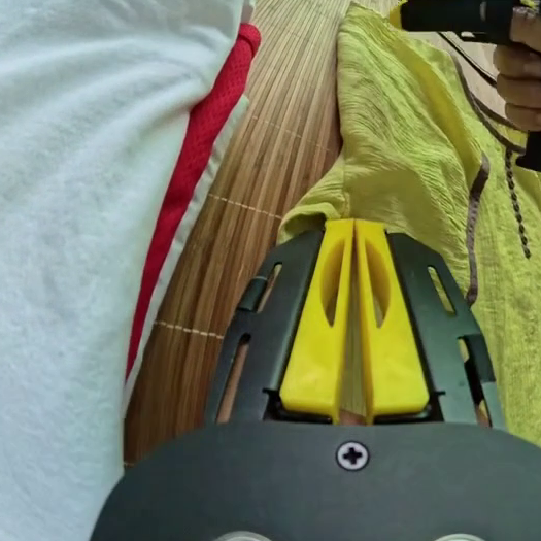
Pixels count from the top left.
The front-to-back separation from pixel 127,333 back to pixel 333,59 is 152 millimetres.
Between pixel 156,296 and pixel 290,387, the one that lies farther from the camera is pixel 156,296.
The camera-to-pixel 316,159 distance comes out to 220 millimetres.
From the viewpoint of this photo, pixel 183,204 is 138 millimetres away.
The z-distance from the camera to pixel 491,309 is 252 millimetres.
